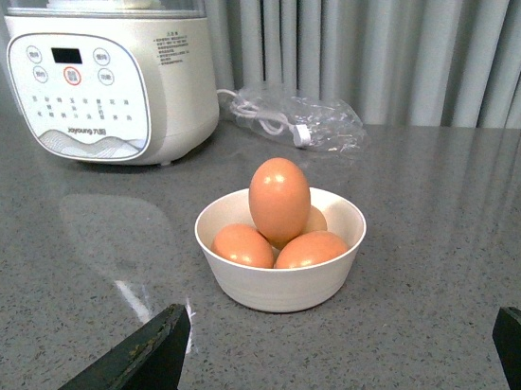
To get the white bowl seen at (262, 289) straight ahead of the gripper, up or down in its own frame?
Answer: Down.
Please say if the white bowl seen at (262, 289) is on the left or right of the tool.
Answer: Left.
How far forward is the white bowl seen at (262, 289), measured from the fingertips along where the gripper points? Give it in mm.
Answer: 106 mm.
